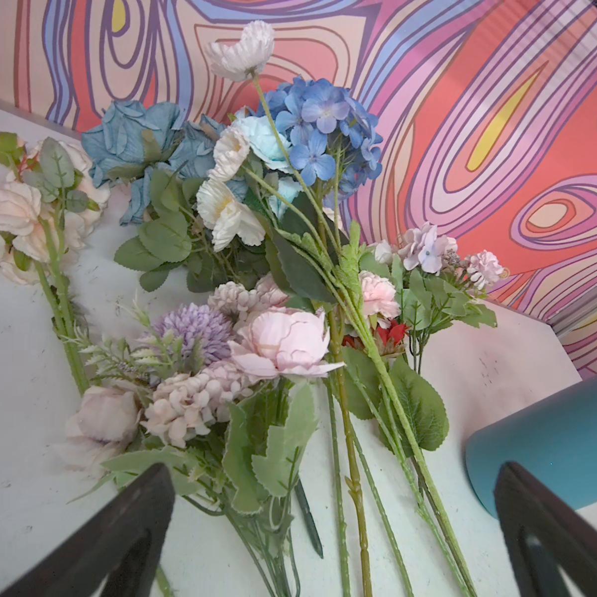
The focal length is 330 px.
Query: Which answer, left or right, is the true side of the gripper where the green leaf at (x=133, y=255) sits in the camera view?
Result: Left.
Query: From the camera's view, which side of the green leaf, right or left, is farther from the gripper?
Result: Left.
